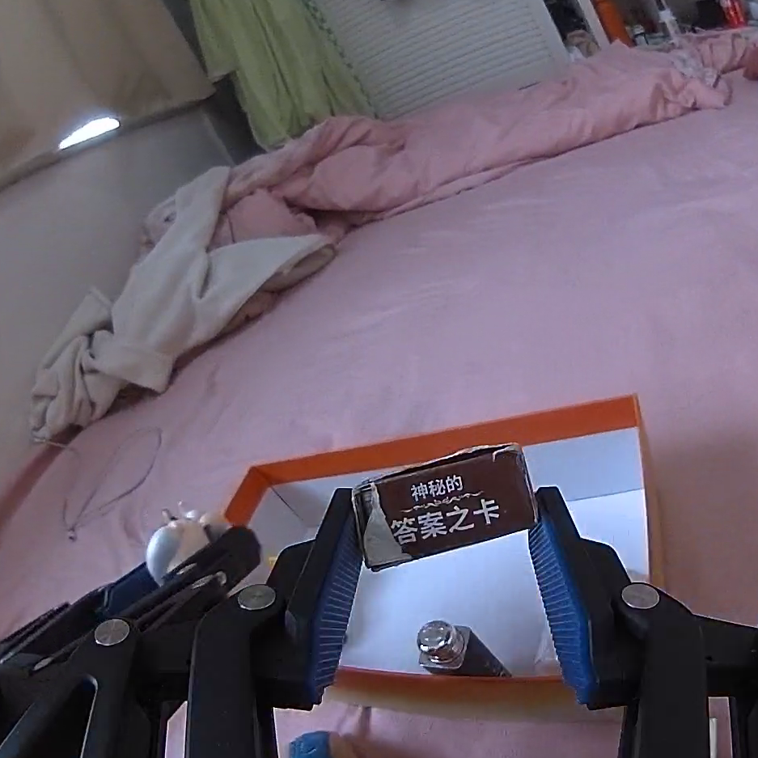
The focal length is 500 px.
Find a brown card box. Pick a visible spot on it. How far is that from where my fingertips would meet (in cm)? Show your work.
Where the fingertips would meet: at (449, 510), depth ≈ 12.9 cm
Brown card box: at (446, 510), depth ≈ 10.7 cm
Ahead = object depth - fingertip depth = 10.7 - 12.9 = -2.2 cm
Right of the fingertips ≈ -0.1 cm
Down from the fingertips ≈ -0.7 cm
Straight-line distance = √(ahead² + right² + down²) = √((-2.2)² + (-0.1)² + (-0.7)²) = 2.3 cm
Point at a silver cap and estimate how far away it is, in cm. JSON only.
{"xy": [442, 645], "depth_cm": 15.8}
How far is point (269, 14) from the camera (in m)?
1.099
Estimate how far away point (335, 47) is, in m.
1.261
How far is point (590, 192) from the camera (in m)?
0.619
